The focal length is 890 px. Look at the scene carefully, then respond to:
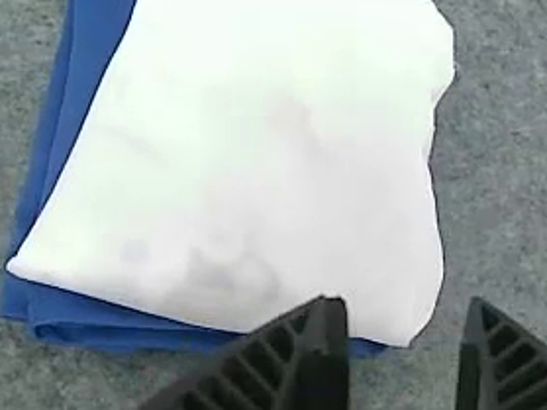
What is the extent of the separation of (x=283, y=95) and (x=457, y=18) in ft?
0.353

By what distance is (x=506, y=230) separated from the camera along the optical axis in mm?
351

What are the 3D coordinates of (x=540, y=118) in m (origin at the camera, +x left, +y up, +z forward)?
(-0.114, 0.037, 0.369)

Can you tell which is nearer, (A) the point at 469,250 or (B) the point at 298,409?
(B) the point at 298,409

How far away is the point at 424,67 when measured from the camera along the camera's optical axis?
316 mm

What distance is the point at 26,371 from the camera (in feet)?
0.998

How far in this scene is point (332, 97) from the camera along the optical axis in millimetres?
312

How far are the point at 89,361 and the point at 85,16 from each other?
122 millimetres

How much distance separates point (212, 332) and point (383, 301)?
5.8 cm

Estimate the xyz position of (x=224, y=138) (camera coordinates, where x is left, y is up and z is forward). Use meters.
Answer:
(0.017, 0.023, 0.306)

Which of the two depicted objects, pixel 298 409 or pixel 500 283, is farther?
pixel 500 283

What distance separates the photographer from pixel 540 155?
36.4 cm

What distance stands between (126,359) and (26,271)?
49 millimetres

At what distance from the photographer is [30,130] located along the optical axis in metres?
0.329

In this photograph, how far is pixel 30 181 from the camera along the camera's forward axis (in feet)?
1.034

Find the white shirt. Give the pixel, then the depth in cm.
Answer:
[251,169], 30.2 cm

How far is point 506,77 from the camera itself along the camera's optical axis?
0.372m
